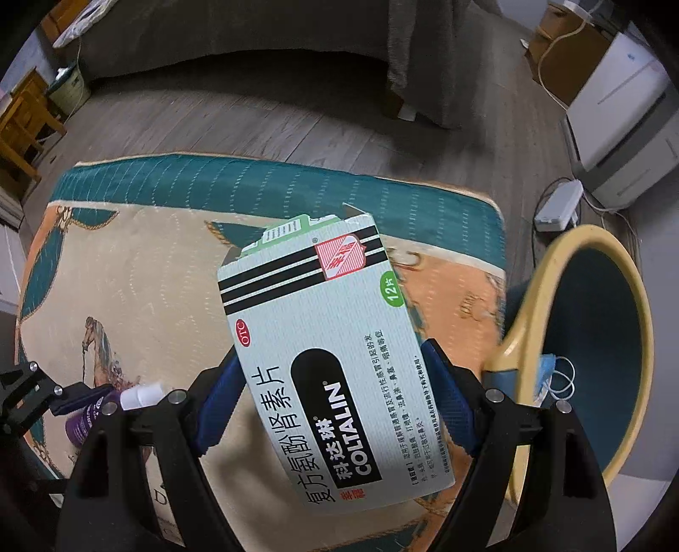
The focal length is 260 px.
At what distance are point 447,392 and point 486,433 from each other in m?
0.03

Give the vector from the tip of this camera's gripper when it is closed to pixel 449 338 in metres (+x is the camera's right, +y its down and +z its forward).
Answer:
(0.064, -0.002, 0.009)

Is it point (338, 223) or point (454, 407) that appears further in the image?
point (338, 223)

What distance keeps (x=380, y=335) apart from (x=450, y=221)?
10.2cm

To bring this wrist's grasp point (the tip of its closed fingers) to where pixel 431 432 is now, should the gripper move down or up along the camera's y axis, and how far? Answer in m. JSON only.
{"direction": "down", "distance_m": 0.022}

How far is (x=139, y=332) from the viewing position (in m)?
0.14

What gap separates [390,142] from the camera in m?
0.47

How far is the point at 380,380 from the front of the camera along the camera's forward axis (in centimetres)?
8.7

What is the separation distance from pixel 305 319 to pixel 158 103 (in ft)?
2.88

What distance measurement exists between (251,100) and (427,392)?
67.8 centimetres

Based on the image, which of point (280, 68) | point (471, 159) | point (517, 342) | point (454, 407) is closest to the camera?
point (454, 407)

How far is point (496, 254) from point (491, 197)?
0.39 metres

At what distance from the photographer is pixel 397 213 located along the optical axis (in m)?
0.15

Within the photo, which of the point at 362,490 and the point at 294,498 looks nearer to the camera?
the point at 362,490

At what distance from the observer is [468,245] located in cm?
15.0

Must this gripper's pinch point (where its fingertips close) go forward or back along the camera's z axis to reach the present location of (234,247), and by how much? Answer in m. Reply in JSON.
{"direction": "forward", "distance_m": 0.024}

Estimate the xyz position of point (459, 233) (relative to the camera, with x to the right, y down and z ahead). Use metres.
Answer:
(0.079, -0.028, 0.152)

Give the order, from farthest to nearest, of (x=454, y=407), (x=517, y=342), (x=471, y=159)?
(x=471, y=159) → (x=517, y=342) → (x=454, y=407)

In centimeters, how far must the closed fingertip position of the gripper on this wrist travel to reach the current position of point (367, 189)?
9.8

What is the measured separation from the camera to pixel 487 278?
5.77 inches

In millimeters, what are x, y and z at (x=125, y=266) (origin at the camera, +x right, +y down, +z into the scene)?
(-164, -9, 154)

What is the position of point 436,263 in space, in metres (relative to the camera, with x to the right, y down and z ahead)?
(0.060, -0.009, 0.146)

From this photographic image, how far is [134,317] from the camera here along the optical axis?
0.481 ft

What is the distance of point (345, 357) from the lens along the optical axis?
9.0 cm

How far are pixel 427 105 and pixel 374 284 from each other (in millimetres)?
531

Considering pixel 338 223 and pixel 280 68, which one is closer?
pixel 338 223

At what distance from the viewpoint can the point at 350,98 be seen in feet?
1.67
